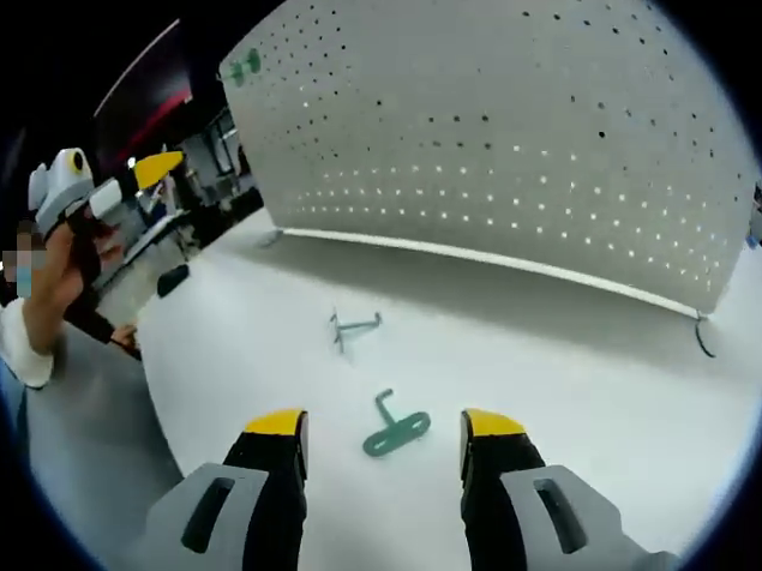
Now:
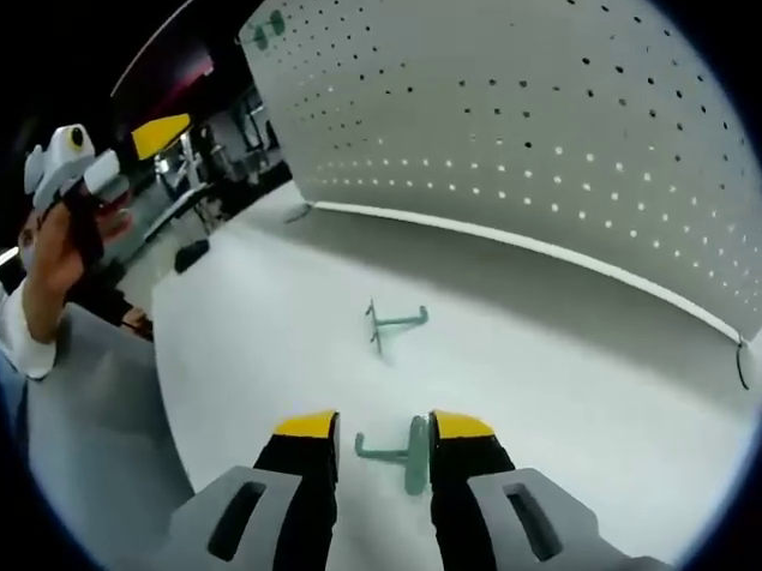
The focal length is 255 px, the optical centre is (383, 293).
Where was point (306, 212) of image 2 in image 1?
[277, 238]
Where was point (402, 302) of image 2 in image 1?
[362, 311]
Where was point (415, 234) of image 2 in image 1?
[374, 254]
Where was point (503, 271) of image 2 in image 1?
[450, 281]
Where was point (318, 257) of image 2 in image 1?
[289, 278]
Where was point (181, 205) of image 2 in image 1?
[160, 231]
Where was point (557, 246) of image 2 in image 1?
[500, 255]
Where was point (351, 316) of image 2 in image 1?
[316, 325]
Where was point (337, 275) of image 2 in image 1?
[306, 292]
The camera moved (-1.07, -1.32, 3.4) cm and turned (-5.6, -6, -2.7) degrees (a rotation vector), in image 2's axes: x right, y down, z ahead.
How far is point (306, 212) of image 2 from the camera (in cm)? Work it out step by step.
Same point in image 1: (277, 238)
Lens distortion: too large to triangulate
Depth ≈ 40.0 cm
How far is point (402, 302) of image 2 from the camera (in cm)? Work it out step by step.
Same point in image 1: (362, 311)
Lens distortion: small
Corrected for the turn = (362, 311) rotated by (5.6, 6, 2.7) degrees = (389, 286)
Disparity in y = 286 - 302 = -16 px
Pixels from centre = 286 - 293 = -7 px
Depth = (focal length * move down - pixels from centre * move ahead) / disparity = (255 * (-1.32) - (-7) * 3.4) / (-16) = (-336.6 - (-23.8)) / (-16) = -312.8 / (-16) = 19.6 cm
